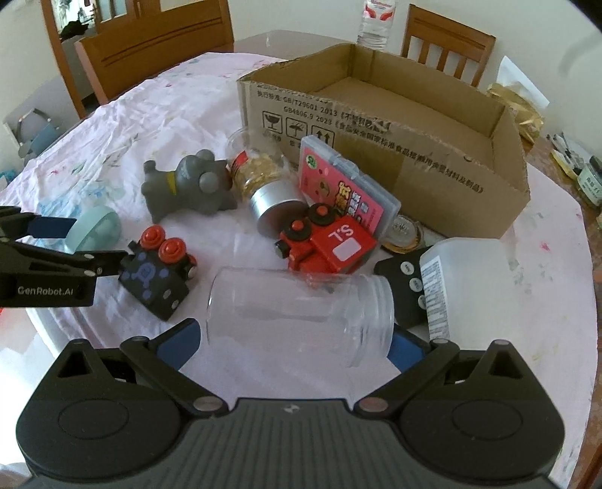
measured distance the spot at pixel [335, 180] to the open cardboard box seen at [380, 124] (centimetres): 5.2
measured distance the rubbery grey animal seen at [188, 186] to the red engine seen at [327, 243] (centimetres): 11.0
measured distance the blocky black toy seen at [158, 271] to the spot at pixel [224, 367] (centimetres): 7.2
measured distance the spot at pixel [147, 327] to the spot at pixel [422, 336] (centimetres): 18.6
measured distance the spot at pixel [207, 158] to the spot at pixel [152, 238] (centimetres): 7.8
